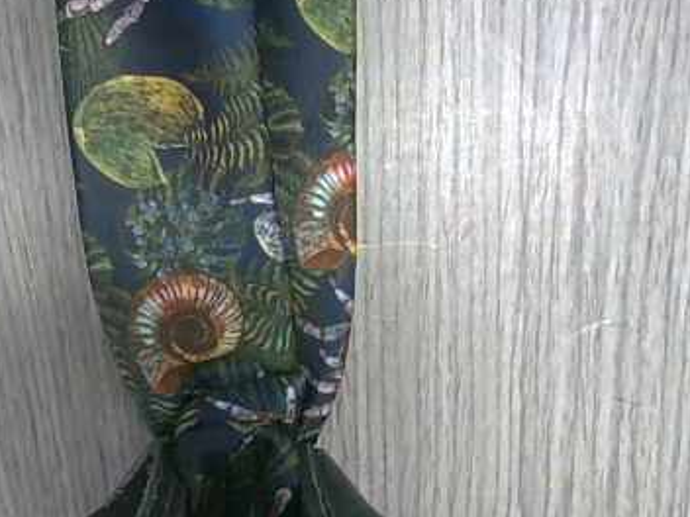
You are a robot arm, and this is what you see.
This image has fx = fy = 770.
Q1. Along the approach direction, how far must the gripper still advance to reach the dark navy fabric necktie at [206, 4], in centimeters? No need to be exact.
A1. 4 centimeters

